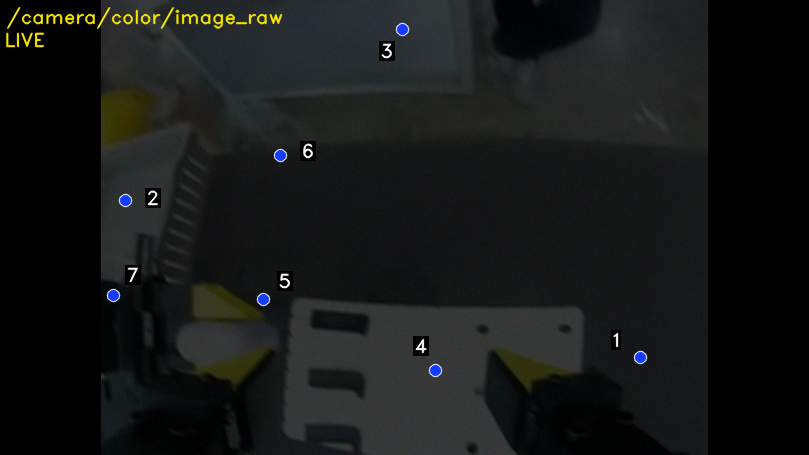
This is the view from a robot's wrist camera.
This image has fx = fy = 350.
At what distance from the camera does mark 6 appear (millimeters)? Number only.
419
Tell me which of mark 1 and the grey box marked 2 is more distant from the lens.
grey box marked 2
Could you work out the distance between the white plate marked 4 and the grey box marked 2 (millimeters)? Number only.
582
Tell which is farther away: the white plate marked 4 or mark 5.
mark 5
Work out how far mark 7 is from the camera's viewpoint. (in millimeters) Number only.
173
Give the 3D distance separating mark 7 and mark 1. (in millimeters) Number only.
458
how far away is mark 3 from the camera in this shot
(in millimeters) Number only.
1063
